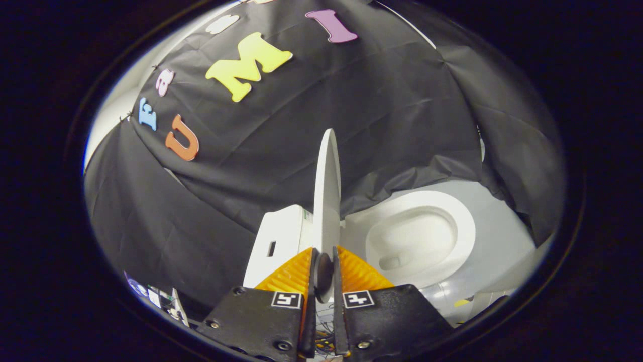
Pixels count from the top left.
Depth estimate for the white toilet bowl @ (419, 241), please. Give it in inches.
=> 20.8 in.
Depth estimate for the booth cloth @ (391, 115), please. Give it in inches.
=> 33.0 in.
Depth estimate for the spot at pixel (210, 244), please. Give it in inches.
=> 38.4 in.
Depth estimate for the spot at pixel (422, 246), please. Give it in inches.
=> 20.1 in.
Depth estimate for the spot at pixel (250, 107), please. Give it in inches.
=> 27.8 in.
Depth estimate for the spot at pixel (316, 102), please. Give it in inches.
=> 29.5 in.
